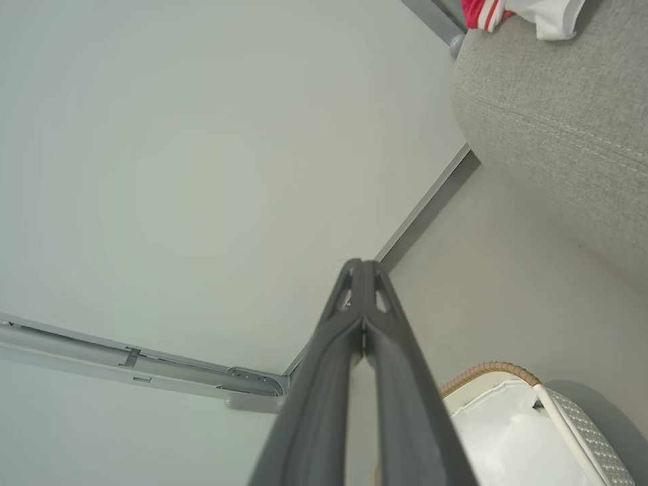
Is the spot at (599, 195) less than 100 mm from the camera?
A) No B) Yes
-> A
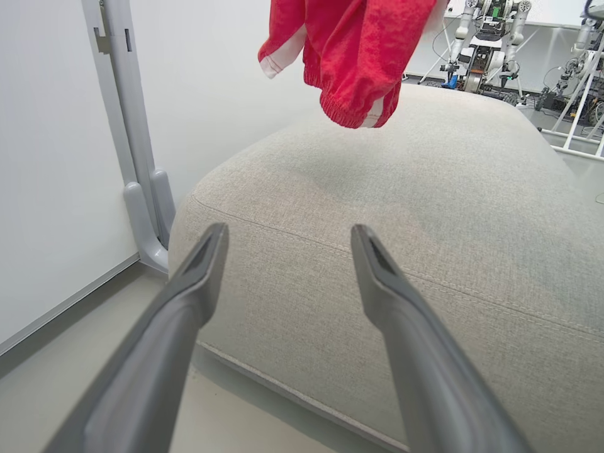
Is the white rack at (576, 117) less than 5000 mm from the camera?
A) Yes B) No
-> A
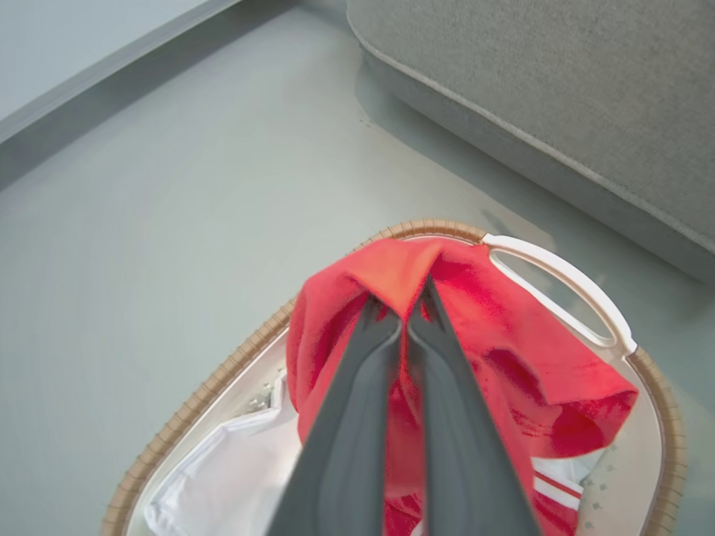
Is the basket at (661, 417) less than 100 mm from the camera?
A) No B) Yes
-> A
